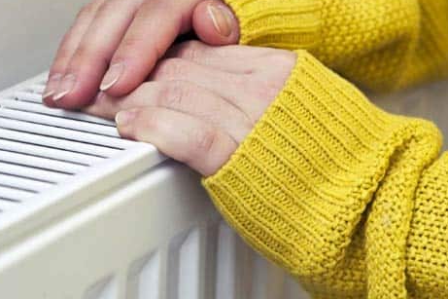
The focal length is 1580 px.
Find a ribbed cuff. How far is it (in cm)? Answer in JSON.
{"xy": [306, 169], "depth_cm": 81.1}
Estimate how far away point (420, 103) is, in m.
1.08
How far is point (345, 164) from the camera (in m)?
0.82
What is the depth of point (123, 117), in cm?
80.9
